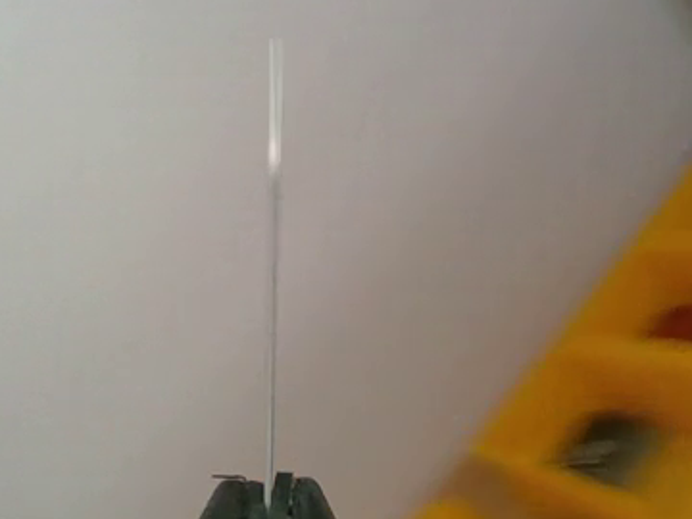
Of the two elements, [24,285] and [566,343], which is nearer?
[24,285]

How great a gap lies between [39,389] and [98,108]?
0.712 ft

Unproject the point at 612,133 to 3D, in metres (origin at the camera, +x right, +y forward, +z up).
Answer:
(0.273, 0.809, 0.130)

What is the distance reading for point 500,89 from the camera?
74.2 cm

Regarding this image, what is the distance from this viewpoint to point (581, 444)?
623 mm

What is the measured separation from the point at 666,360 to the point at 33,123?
19.26 inches

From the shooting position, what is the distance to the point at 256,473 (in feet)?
2.032

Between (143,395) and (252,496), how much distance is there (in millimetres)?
515

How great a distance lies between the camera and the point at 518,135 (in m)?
0.752

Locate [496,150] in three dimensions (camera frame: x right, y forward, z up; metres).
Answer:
(0.143, 0.739, 0.104)

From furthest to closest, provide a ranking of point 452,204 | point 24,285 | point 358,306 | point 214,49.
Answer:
1. point 452,204
2. point 358,306
3. point 214,49
4. point 24,285

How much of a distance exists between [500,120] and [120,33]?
36.8 centimetres

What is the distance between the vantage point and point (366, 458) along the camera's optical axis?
2.192ft

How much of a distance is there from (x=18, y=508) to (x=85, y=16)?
0.373 meters

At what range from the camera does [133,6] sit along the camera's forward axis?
0.574 meters

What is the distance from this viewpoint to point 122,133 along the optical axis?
568 mm

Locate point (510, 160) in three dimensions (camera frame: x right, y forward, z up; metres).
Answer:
(0.157, 0.747, 0.095)

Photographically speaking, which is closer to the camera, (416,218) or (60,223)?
(60,223)

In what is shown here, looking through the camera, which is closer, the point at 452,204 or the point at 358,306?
the point at 358,306

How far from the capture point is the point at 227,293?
609mm

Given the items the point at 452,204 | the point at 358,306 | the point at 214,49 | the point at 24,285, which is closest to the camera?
the point at 24,285

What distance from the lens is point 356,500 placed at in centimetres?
66.3

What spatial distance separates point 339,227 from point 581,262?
0.276 metres
